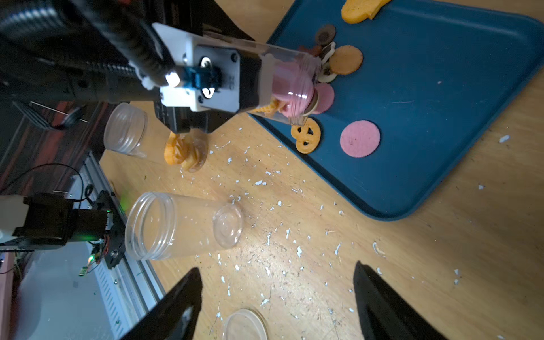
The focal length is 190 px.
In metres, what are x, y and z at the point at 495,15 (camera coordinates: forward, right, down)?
(0.183, 0.213, -0.138)

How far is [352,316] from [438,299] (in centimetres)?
7.6

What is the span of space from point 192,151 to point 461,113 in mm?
361

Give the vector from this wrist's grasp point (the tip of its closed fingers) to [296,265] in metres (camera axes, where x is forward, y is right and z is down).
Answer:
(0.132, 0.025, 0.057)

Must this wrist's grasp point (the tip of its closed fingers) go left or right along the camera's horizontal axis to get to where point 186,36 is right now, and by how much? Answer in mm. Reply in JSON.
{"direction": "left", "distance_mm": 49}

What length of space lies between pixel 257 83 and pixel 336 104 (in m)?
0.165

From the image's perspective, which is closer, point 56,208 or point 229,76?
point 229,76

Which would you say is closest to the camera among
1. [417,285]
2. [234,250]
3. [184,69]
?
[184,69]

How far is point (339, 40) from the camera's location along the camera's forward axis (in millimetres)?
267

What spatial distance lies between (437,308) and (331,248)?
0.315 ft

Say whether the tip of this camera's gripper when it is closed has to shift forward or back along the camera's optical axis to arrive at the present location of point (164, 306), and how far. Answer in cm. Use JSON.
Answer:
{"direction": "back", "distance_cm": 2.4}

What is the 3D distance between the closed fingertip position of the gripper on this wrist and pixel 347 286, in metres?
0.142

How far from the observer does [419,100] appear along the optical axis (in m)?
0.204

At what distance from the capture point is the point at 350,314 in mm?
191

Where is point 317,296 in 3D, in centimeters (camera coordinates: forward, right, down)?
(20.9, 4.6, 13.1)

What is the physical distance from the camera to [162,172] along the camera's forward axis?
0.408 metres

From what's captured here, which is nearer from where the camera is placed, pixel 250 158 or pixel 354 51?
pixel 354 51

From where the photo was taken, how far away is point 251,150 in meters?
0.302

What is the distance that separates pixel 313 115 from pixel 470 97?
0.156m

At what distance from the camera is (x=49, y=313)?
48.2 cm

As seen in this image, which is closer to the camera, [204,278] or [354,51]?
[354,51]

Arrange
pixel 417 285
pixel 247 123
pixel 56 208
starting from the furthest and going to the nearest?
pixel 56 208, pixel 247 123, pixel 417 285

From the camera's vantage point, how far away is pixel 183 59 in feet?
0.345

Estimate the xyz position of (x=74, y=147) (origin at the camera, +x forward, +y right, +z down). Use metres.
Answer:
(0.580, -0.615, -0.061)

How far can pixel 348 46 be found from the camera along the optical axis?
25.1 centimetres

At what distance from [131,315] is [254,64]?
449mm

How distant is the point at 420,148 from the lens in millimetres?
193
